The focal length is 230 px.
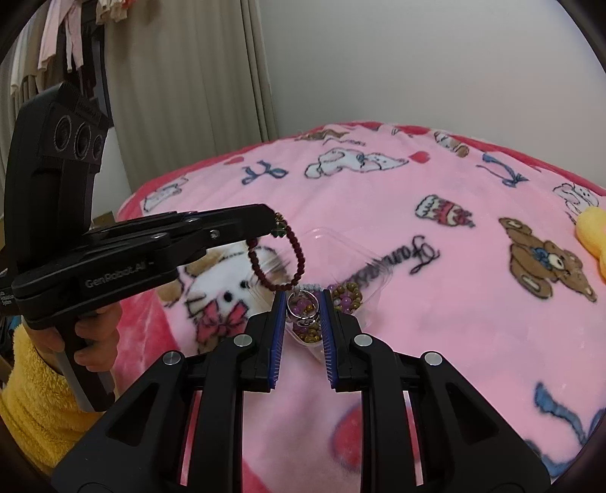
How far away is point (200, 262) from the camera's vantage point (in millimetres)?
326

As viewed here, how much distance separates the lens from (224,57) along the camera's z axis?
1.400 meters

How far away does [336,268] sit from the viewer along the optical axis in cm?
28.6

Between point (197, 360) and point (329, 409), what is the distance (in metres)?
0.140

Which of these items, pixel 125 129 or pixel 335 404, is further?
pixel 125 129

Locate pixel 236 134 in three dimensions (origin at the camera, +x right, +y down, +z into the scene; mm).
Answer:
(-576, -918, 1838)

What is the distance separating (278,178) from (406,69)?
1.086 meters

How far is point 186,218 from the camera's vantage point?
13.4 centimetres

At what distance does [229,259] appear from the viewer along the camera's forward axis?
317mm

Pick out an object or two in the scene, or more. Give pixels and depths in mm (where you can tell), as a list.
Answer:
- dark red beaded bracelet [278, 258]
- silver ring [303, 309]
- shallow jewelry box [343, 266]: 288 mm

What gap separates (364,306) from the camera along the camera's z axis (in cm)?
23.3

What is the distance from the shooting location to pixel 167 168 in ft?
5.167

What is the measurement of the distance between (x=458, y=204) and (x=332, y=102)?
1.451 meters

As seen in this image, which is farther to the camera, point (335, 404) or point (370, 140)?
point (370, 140)

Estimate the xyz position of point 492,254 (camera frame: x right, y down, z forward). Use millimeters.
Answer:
(267, 20, 244)

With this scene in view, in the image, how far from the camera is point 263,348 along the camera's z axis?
0.078 meters

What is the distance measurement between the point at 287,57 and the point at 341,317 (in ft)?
6.905

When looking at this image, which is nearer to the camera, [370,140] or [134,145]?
[370,140]
